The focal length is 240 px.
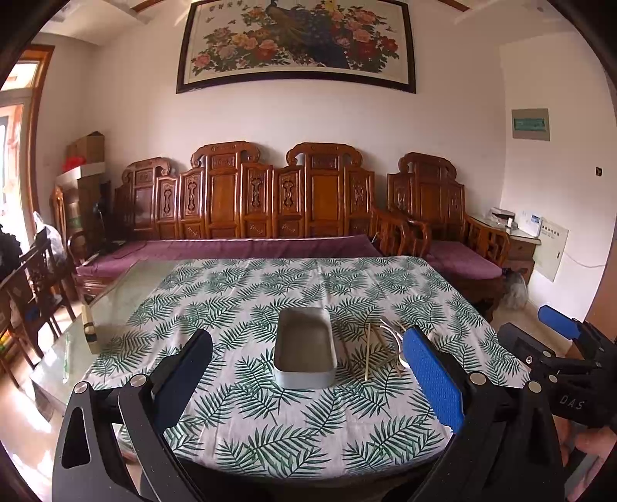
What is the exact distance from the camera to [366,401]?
387 mm

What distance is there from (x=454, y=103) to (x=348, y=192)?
1.25 meters

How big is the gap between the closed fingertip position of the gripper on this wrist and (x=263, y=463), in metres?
0.32

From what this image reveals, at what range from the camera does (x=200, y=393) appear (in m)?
0.38

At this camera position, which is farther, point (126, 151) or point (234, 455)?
point (126, 151)

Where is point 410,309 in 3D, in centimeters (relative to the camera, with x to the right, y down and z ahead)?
(31.2, 14.0, 66.4)

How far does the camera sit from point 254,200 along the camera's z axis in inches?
60.86

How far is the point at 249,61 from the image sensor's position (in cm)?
120.4

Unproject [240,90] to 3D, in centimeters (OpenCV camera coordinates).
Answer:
(-48.1, -122.3, 131.2)

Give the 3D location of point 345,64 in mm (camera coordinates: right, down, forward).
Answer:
(267, -1409, 1237)

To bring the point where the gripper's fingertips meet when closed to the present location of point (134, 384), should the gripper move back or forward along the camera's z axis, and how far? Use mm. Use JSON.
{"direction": "back", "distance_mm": 69}

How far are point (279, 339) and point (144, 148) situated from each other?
187.7cm

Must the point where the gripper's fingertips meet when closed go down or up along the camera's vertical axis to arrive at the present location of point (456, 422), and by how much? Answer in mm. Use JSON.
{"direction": "down", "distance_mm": 20}

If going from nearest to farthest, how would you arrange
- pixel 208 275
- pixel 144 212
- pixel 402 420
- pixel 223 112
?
pixel 402 420
pixel 208 275
pixel 223 112
pixel 144 212

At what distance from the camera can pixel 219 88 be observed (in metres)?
1.29

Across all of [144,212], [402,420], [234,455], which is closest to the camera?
[234,455]

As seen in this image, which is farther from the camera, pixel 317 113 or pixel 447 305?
pixel 317 113

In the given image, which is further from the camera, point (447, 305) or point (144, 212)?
point (144, 212)

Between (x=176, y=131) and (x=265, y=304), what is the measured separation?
1576 mm

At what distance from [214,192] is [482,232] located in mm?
1925

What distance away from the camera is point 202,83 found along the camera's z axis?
124.4 centimetres

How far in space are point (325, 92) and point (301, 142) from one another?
1.372 ft

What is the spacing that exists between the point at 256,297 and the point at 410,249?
91.9 centimetres

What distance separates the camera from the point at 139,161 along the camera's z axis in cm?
141.9

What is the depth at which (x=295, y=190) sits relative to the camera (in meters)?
1.55

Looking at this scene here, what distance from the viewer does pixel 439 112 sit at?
1.38 meters

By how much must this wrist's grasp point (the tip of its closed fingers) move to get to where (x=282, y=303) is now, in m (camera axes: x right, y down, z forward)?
(-0.077, 0.084, 0.562)
